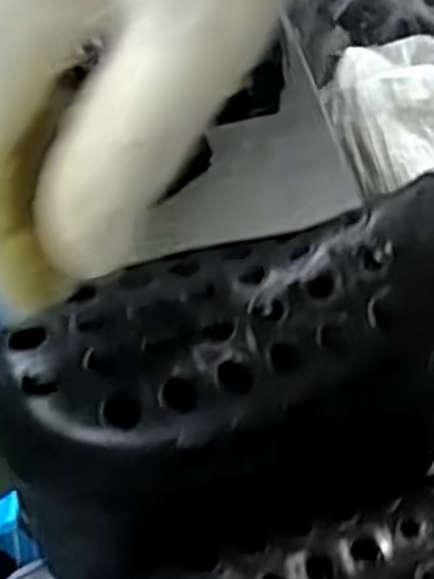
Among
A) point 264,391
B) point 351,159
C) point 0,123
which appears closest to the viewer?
point 0,123

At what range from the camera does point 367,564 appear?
9.90 inches

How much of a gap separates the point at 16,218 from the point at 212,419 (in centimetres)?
7.9

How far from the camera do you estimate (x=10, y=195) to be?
19.4cm

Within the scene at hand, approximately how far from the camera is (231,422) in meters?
0.244

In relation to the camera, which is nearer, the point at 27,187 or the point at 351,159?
the point at 27,187

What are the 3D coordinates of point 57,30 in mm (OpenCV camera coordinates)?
(-30, -49, 184)

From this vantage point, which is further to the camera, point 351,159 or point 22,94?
point 351,159

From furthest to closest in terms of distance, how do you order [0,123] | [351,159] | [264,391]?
[351,159] > [264,391] > [0,123]

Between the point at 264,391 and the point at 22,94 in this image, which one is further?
the point at 264,391

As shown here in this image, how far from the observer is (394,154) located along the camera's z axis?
0.787m

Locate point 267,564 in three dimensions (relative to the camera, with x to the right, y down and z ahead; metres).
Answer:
(0.014, 0.080, 0.249)

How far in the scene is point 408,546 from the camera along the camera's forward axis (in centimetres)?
25.4

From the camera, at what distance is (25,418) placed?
0.789 ft

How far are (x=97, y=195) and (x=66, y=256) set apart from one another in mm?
14

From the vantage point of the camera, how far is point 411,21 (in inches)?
55.02

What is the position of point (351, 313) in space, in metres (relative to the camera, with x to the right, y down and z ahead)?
(0.037, 0.006, 0.243)

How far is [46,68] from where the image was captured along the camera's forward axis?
0.186 m

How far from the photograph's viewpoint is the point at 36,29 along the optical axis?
0.600ft

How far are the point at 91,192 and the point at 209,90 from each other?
1.31 inches

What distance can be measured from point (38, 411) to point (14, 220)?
2.47 inches

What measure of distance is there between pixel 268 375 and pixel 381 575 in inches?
2.73

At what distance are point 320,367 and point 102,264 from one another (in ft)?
0.260
